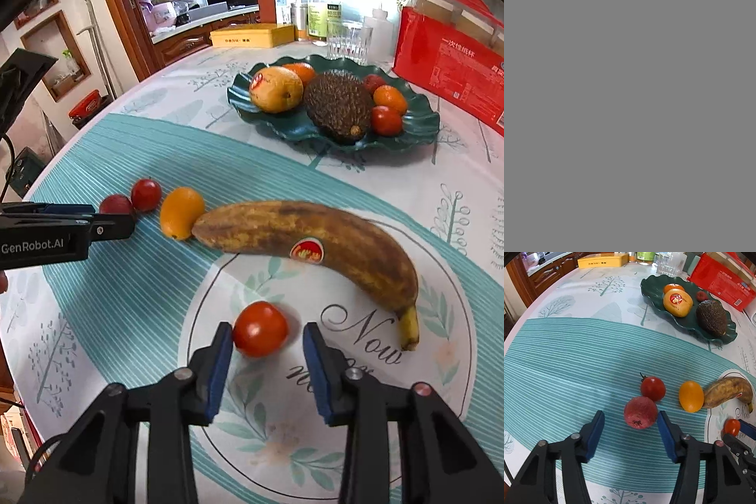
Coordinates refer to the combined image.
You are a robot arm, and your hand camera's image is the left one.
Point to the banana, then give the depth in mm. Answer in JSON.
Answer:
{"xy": [318, 248], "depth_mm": 123}

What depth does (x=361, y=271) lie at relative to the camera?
4.56 inches

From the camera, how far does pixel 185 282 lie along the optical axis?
0.154m

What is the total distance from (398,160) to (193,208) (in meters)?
0.182

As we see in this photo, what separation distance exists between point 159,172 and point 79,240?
0.433 feet

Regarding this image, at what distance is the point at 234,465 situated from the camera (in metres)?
0.098

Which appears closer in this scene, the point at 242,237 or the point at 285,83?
the point at 242,237

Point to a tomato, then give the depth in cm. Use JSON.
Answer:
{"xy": [260, 328], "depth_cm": 11.3}

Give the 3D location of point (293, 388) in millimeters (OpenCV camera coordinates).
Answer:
(22, 77, 115)

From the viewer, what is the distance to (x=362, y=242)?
11.4 centimetres

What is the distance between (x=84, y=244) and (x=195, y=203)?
0.077 meters

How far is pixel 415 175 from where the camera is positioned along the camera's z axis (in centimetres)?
16.8

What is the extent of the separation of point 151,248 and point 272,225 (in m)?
0.098

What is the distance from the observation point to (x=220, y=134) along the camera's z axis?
8.70 inches

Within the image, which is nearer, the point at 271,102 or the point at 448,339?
the point at 448,339

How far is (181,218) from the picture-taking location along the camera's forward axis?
0.486 feet

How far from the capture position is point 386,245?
11.3 centimetres

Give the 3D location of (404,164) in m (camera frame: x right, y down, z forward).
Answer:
(0.138, -0.083, 0.174)
